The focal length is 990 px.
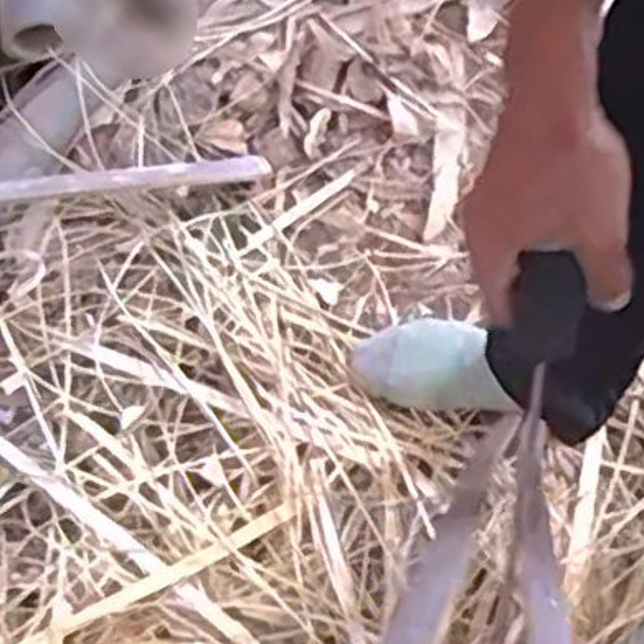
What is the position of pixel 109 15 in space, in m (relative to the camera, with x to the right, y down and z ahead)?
(-0.242, -0.350, 1.102)

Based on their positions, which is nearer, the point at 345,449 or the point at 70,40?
the point at 345,449

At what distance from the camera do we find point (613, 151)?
1.667ft

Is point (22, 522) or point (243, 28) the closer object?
point (22, 522)

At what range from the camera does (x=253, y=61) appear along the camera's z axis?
3.847ft

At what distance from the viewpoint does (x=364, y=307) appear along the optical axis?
1.027m

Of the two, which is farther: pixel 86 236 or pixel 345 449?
pixel 86 236

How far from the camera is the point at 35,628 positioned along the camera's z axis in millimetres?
822

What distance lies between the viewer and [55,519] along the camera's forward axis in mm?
891

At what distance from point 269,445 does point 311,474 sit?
0.050m

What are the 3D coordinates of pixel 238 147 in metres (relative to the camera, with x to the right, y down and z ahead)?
(-0.094, -0.196, 1.105)

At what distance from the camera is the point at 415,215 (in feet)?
3.557

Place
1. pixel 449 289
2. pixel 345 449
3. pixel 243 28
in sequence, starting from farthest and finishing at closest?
pixel 243 28, pixel 449 289, pixel 345 449

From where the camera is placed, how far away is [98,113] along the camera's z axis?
107.7cm

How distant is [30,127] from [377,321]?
41.8 centimetres

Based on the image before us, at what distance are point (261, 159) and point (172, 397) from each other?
0.294m

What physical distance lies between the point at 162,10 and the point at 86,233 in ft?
0.972

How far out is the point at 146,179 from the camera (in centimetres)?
99.9

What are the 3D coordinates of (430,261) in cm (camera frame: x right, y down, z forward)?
(11.0, -6.3, 104.6)

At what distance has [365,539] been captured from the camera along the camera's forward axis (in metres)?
0.905

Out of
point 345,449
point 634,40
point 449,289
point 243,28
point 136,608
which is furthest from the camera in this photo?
point 243,28

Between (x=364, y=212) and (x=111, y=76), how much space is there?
0.325 metres

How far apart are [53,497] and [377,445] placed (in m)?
0.302
